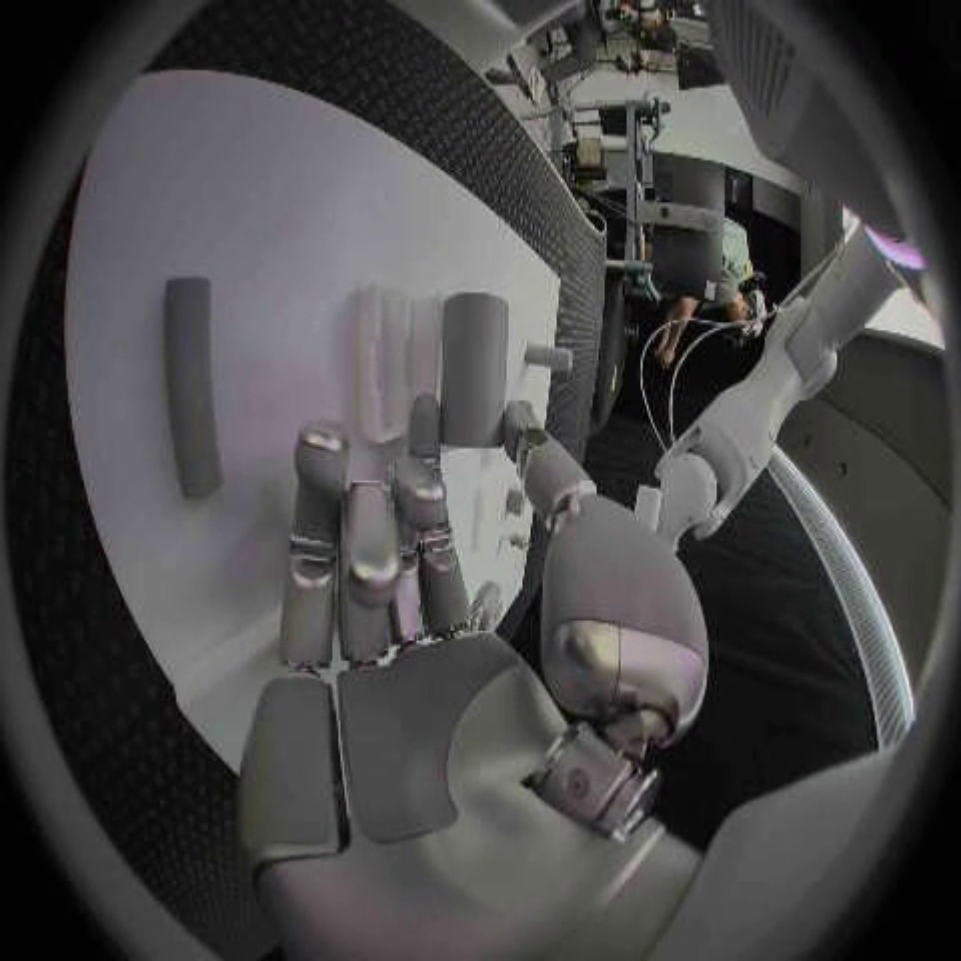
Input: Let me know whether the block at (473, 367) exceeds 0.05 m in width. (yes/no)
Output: no
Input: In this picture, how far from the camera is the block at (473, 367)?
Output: 12.6 cm
